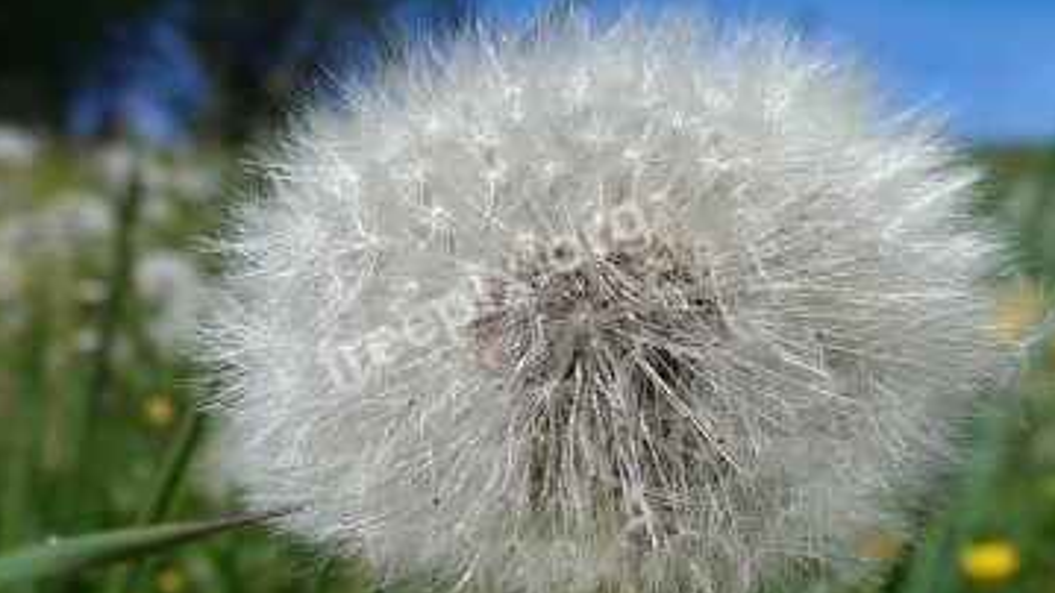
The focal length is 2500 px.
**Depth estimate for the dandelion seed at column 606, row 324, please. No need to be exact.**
~17 cm

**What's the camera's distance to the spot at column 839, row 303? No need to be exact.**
~17 cm

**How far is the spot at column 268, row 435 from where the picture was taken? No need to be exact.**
~17 cm

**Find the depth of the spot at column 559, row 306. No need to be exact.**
~17 cm

